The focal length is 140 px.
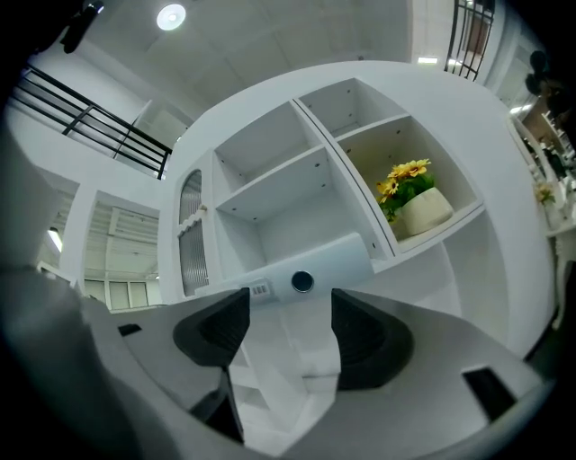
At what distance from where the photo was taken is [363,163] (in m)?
0.431

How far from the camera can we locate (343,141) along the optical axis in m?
0.322

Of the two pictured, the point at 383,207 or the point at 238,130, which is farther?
the point at 238,130

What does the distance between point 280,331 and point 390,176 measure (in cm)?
66.7

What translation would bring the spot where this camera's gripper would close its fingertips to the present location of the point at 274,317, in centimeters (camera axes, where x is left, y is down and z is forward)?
(5.9, 34.2, 40.6)

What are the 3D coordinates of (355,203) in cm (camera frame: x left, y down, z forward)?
(-15.9, -5.4, 31.4)

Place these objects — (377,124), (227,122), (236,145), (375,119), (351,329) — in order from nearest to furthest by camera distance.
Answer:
(351,329) → (377,124) → (375,119) → (236,145) → (227,122)

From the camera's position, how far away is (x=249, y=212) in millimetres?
529

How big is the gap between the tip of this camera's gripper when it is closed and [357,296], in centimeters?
6.0

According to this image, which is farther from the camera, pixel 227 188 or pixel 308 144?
pixel 308 144

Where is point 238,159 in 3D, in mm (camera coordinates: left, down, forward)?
(271, -341, 639)

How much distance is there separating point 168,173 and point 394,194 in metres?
2.418

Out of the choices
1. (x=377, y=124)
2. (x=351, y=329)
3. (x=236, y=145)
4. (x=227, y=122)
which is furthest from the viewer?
(x=227, y=122)

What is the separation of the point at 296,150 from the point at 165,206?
1.635 meters

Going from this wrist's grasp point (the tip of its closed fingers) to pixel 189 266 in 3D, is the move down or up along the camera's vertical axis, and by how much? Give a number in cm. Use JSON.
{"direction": "down", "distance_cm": 9.6}

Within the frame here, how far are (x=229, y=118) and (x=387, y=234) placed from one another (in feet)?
5.209

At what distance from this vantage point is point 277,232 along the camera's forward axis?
1.956 ft

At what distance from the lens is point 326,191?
553 millimetres

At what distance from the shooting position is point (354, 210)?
14.08 inches

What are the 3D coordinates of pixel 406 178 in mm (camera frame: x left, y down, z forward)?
(-263, -107, 245)

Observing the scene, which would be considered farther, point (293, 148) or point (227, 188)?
point (293, 148)

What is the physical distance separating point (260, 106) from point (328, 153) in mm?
1098

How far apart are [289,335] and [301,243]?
39.3cm

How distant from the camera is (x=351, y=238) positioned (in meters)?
0.159

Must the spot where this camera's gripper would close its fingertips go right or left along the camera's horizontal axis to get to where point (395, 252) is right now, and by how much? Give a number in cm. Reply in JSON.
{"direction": "right", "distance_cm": 20.9}

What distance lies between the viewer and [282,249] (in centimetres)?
57.1

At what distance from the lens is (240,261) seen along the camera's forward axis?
0.439m
